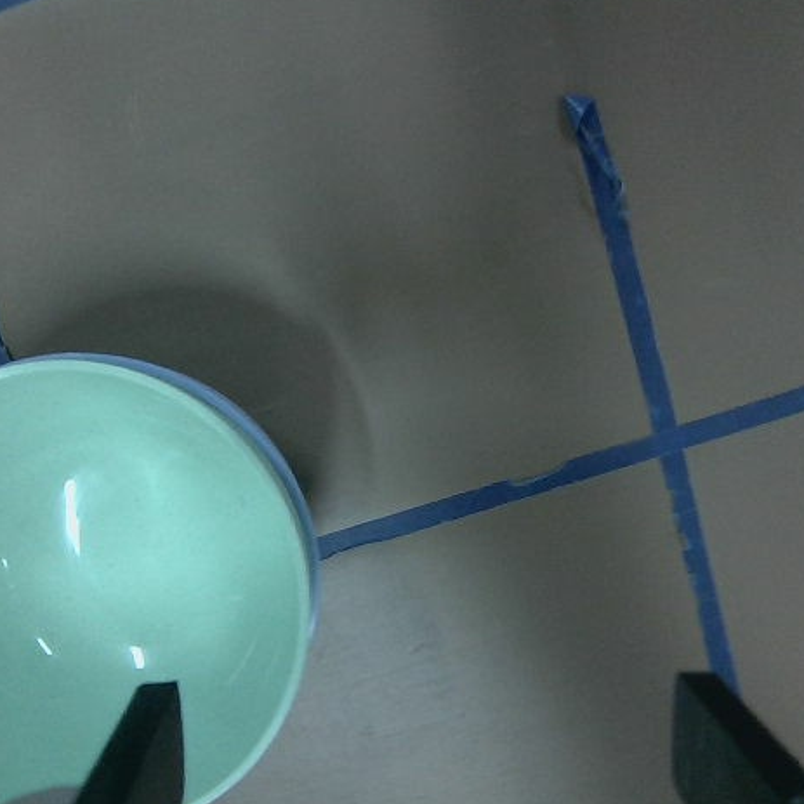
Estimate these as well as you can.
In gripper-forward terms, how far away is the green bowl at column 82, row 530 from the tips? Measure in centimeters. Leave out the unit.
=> 15.9
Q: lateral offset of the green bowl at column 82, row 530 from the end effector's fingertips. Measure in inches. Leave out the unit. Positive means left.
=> 4.9
